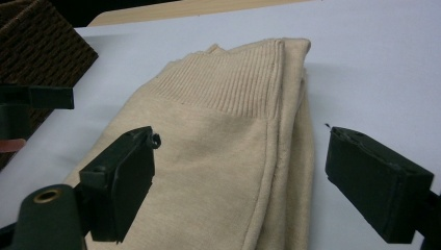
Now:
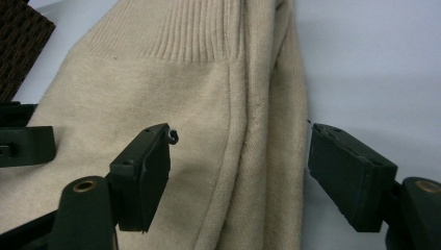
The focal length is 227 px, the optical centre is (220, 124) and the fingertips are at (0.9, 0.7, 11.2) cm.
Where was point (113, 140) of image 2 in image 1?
[176, 161]
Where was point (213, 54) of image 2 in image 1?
[257, 113]
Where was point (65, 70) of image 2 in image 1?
[136, 104]
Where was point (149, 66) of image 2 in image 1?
[211, 114]
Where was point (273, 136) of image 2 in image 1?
[290, 173]
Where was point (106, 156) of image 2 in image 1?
[171, 173]
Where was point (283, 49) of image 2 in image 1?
[298, 112]
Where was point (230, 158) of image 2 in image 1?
[266, 183]
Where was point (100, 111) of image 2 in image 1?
[169, 140]
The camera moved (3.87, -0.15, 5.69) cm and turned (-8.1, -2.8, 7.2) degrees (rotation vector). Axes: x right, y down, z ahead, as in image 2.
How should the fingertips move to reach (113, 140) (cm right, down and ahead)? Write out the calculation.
In image 1: (176, 161)
Lens distortion: small
With the camera's turn undone = (176, 161) rotated by (8.1, 2.8, -7.2) degrees = (191, 133)
Disparity in x = 191 - 113 = 78 px
Pixels from centre = 191 - 220 = -29 px
Depth = (focal length × move right - pixels from centre × move ahead) / disparity = (227 × 3.87 - (-29) × 5.69) / 78 = (878.49 - (-165.01)) / 78 = 1043.5 / 78 = 13.4 cm
Right of the camera = (x - centre x) × depth / focal length = (113 - 220) × 13.4 / 227 = -6.3 cm
Down from the camera = (y - centre y) × depth / focal length = (140 - 124) × 13.4 / 227 = 0.9 cm
From the fingertips = (right, down, depth) - fingertips = (-6.3, 0.9, 13.4) - (0.9, 0.7, 11.2) = (-7.2, 0.2, 2.2) cm
Between the fingers? no
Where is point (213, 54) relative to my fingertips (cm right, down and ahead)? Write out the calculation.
In image 1: (257, 113)
Lens distortion: small
With the camera's turn undone = (257, 113) rotated by (8.1, 2.8, -7.2) degrees = (266, 75)
Disparity in x = 266 - 213 = 53 px
Pixels from centre = 266 - 220 = 46 px
Depth = (focal length × move right - pixels from centre × move ahead) / disparity = (227 × 3.87 - 46 × 5.69) / 53 = (878.49 - 261.74) / 53 = 616.75 / 53 = 11.6 cm
Right of the camera = (x - centre x) × depth / focal length = (213 - 220) × 11.6 / 227 = -0.4 cm
Down from the camera = (y - centre y) × depth / focal length = (54 - 124) × 11.6 / 227 = -3.6 cm
From the fingertips = (right, down, depth) - fingertips = (-0.4, -3.6, 11.6) - (0.9, 0.7, 11.2) = (-1.3, -4.3, 0.4) cm
Between the fingers? no
